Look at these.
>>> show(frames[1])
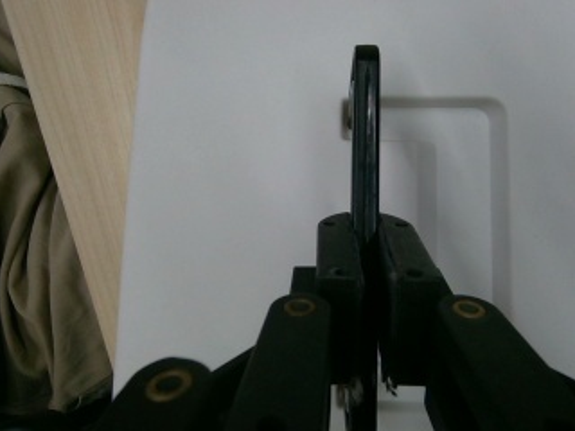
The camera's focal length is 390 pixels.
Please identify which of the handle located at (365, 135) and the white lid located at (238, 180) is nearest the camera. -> handle
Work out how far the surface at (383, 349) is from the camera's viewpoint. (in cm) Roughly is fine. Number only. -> 8
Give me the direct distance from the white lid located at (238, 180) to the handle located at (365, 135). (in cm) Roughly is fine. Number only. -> 8
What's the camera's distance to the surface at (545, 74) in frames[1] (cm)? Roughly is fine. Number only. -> 14
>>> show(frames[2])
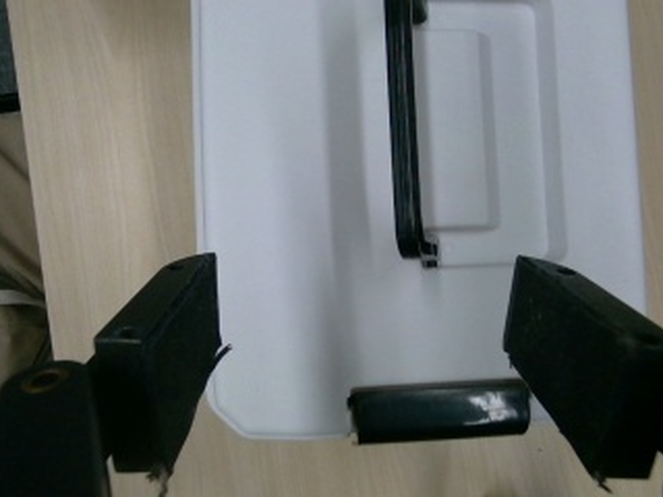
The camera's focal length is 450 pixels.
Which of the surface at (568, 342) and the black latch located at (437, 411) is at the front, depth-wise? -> surface at (568, 342)
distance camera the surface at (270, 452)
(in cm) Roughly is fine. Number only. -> 31
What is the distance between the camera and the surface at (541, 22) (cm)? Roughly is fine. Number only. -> 19
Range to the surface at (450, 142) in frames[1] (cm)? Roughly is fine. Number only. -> 15
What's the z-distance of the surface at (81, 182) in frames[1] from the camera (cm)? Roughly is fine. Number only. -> 20
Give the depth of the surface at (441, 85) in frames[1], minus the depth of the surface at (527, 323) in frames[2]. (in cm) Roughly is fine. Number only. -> 5
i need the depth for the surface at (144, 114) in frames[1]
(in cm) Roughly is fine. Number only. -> 17
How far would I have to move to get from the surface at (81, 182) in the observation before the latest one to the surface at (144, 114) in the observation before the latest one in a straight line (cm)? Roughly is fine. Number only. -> 6
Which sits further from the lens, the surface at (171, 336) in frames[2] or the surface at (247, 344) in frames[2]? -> surface at (247, 344) in frames[2]
